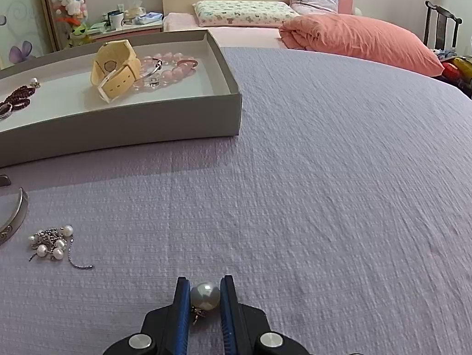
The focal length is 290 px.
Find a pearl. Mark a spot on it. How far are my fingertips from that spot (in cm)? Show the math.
Where the fingertips would meet: pixel (207, 294), depth ≈ 12.9 cm
Pearl: pixel (204, 295), depth ≈ 12.2 cm
Forward = object depth - fingertip depth = 12.2 - 12.9 = -0.7 cm
Right of the fingertips ≈ -0.2 cm
Down from the fingertips ≈ -0.1 cm
Distance = sqrt(forward^2 + right^2 + down^2) = sqrt((-0.7)^2 + (-0.2)^2 + (-0.1)^2) = 0.7 cm
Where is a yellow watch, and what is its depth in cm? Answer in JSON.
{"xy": [114, 73], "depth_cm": 23.0}
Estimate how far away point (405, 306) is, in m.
0.117
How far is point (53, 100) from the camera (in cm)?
26.2
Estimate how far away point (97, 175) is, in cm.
18.1
